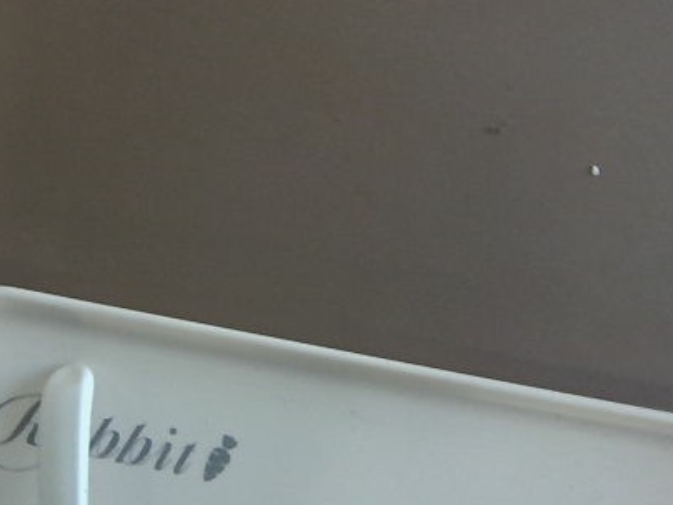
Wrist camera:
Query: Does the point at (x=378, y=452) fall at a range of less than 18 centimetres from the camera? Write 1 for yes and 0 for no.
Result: 0
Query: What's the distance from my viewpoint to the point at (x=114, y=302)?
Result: The depth is 26.7 centimetres.
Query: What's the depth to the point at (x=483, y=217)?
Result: Approximately 27.5 centimetres.
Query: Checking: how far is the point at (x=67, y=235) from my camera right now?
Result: 26.6 centimetres, roughly.
